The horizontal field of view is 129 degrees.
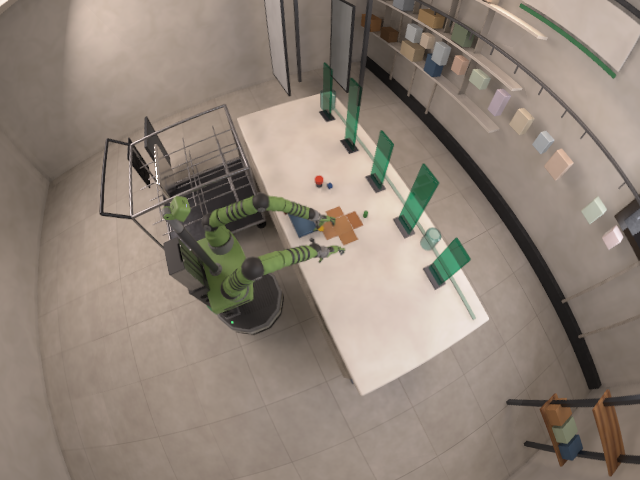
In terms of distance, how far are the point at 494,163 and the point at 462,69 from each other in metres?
1.19

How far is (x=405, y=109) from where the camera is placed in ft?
12.91

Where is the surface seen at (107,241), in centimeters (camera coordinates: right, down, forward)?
(-272.0, 1.9, 294.9)

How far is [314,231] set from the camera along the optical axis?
202.4cm

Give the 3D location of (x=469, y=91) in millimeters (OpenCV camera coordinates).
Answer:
(1804, -1792, 2792)

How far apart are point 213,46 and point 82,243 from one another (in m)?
3.35

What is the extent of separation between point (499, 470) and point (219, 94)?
248.41 inches

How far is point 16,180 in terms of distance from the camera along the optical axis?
2.54 m

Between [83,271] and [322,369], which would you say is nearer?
[322,369]

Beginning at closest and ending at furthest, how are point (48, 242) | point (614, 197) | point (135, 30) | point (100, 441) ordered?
point (614, 197) < point (100, 441) < point (135, 30) < point (48, 242)

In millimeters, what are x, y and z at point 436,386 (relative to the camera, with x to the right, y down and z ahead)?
(1095, 1377, 2285)

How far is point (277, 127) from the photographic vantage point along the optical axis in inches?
100.69

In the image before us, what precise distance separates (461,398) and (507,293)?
1263 millimetres

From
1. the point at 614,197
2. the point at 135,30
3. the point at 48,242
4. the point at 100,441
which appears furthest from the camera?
the point at 48,242

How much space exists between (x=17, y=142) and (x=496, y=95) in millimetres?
6606

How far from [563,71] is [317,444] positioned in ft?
13.12

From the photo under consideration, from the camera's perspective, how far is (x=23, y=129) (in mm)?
2446

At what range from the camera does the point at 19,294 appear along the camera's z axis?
220.7 centimetres

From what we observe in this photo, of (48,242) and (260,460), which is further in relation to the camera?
(48,242)

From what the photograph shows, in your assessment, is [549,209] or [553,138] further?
[549,209]

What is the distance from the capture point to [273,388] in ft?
7.56

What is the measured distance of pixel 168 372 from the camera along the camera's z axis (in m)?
2.32

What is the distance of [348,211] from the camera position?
2138mm
